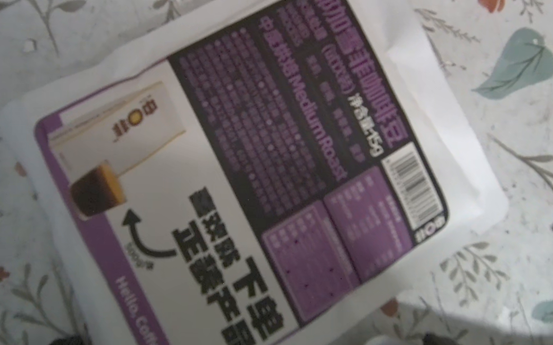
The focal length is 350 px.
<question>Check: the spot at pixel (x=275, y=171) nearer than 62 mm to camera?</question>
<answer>Nope</answer>
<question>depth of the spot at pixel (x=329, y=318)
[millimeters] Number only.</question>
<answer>100</answer>
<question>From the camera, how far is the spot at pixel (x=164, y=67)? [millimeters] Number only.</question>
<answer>94</answer>
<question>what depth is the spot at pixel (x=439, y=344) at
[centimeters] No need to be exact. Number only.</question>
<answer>9</answer>
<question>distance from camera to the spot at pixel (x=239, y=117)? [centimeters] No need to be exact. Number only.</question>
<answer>10</answer>
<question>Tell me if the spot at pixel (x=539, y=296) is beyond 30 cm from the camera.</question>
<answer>Nope</answer>
